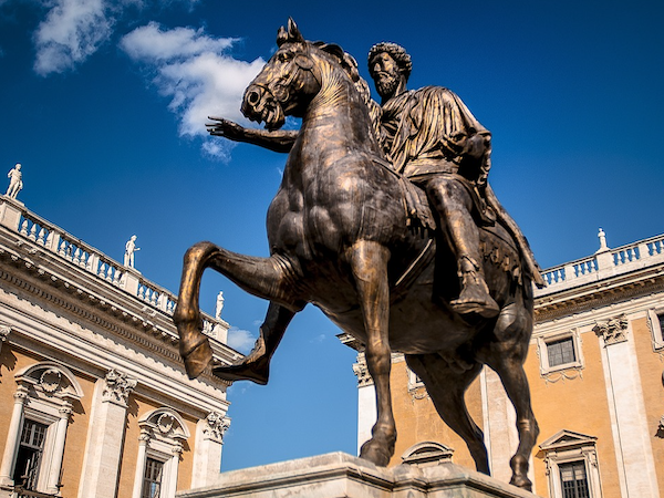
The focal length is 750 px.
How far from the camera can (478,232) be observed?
4.48 meters

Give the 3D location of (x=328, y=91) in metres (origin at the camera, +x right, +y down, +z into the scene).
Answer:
(-0.02, -0.98, 4.66)

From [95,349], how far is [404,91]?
67.1ft

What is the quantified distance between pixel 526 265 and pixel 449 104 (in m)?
1.21

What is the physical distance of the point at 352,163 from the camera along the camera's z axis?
4.23m

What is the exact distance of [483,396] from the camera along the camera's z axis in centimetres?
2820

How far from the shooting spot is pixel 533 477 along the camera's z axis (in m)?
25.6

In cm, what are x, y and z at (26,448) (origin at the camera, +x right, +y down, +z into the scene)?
(-843, 551, 2118)

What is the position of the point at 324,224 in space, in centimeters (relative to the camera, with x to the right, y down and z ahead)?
(-4, -14, 408)

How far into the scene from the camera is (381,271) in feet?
13.1

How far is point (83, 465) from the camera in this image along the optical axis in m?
22.5

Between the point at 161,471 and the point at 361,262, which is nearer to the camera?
the point at 361,262

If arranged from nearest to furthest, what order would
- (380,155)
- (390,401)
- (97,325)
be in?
(390,401), (380,155), (97,325)

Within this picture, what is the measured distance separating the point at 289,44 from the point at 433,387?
2457mm

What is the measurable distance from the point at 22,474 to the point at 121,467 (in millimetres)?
3480

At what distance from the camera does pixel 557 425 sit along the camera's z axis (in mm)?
26503

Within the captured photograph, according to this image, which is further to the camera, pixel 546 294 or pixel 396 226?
pixel 546 294

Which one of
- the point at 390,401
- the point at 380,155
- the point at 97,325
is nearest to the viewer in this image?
the point at 390,401

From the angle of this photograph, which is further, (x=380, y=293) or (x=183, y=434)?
(x=183, y=434)

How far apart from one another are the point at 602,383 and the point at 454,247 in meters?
24.2

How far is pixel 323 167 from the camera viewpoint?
14.0 feet

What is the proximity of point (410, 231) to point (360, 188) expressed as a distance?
0.43m

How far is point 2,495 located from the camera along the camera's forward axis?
1962cm
